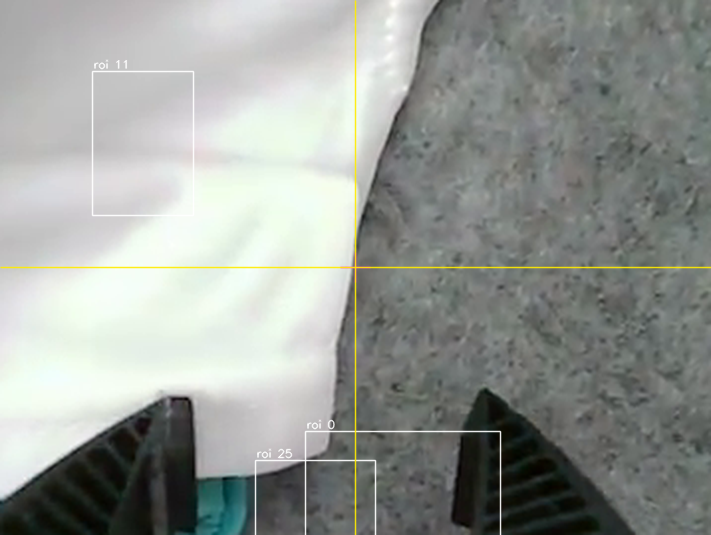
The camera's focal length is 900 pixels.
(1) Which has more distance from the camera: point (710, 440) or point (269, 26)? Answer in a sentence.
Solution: My answer is point (710, 440).
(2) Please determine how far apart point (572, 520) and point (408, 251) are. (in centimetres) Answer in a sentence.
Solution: My estimate is 6.1 cm.
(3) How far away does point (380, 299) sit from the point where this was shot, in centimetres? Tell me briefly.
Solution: Close to 15.4 cm.
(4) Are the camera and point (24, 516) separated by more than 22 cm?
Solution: No.
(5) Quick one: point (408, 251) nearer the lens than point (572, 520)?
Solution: No.
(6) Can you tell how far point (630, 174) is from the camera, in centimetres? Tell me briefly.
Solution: Roughly 16.5 cm.
